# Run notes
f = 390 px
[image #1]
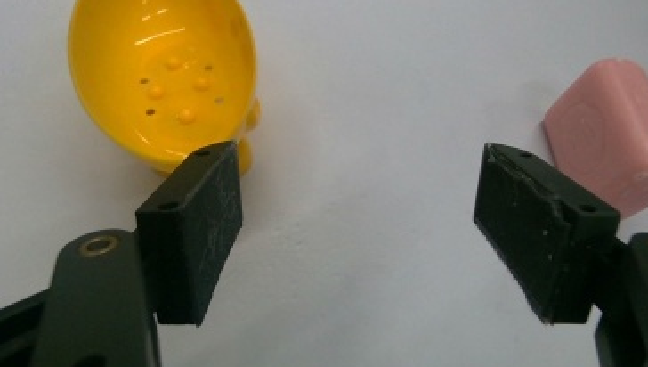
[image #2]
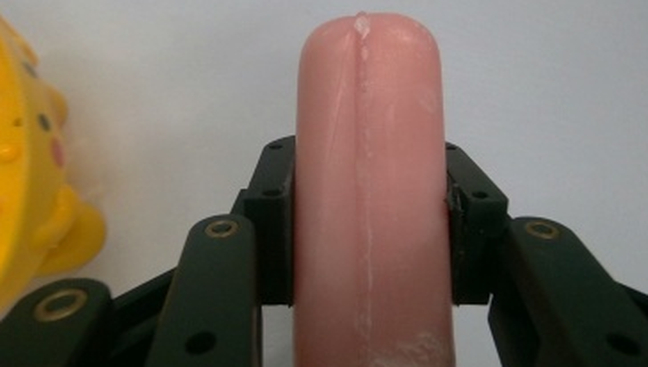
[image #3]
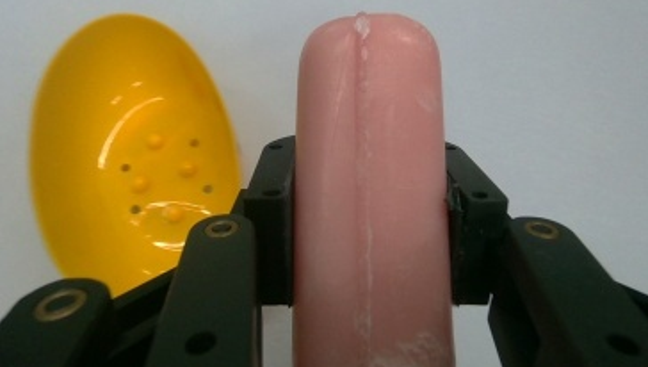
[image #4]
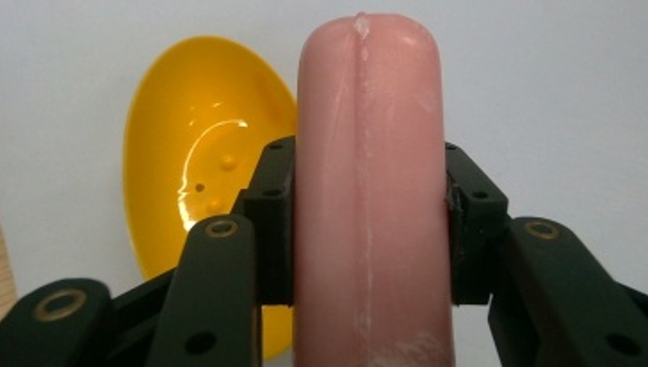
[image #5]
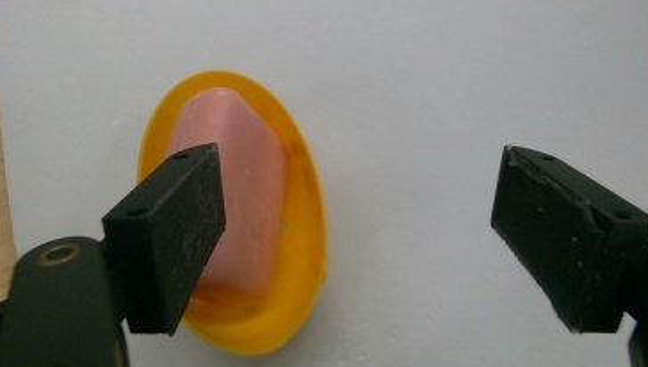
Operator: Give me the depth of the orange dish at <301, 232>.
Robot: Roughly 17.7 cm from the viewpoint.
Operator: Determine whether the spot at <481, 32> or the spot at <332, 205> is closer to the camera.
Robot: The spot at <332, 205> is nearer.
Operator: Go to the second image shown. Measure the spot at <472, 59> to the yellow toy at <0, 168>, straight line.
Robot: That's roughly 21.4 cm.
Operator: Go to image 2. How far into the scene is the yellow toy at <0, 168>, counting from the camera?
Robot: The camera is 14.4 cm from the yellow toy at <0, 168>.
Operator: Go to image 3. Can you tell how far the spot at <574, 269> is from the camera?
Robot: The spot at <574, 269> sits about 6.3 cm away.
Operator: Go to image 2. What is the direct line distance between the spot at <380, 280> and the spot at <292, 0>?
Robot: Approximately 17.7 cm.
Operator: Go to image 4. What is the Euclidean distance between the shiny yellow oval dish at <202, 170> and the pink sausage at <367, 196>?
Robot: Around 12.1 cm, point to point.
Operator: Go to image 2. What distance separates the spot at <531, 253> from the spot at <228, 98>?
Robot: My estimate is 15.3 cm.
